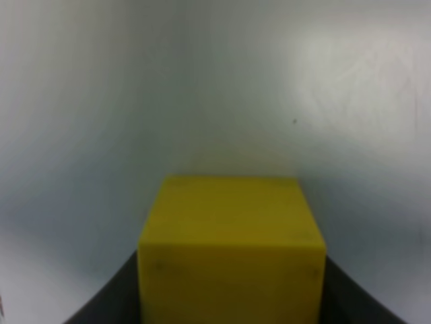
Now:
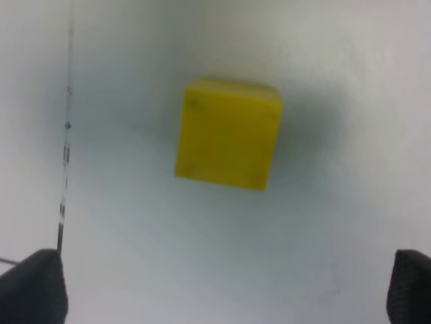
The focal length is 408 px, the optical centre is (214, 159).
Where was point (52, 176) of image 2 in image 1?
[1, 323]
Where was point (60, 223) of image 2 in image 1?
out of view
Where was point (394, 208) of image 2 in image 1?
out of view
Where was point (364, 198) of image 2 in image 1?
out of view
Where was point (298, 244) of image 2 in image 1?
out of view
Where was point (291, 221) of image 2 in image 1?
out of view
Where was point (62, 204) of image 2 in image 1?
out of view
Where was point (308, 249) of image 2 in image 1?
out of view
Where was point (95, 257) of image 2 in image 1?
out of view
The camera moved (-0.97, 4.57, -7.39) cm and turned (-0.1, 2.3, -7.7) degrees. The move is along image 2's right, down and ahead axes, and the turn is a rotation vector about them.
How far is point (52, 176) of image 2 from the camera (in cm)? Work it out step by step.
Same point in image 1: (1, 323)
Lens distortion: small
With the camera's turn undone = (1, 323) rotated by (0.1, -2.3, 7.7) degrees = (-41, 294)
Shift in y = 294 - 176 = 118 px
Pixels from centre = 294 - 159 = 135 px
Depth = (focal length * move down - pixels from centre * move ahead) / shift = (408 * 4.57 - 135 * (-7.39)) / 118 = (1864.56 - (-997.65)) / 118 = 2862.21 / 118 = 24.3 cm
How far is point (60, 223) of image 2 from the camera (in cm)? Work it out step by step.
Same point in image 1: out of view, so can't triangulate
Depth by eye: about 25.6 cm
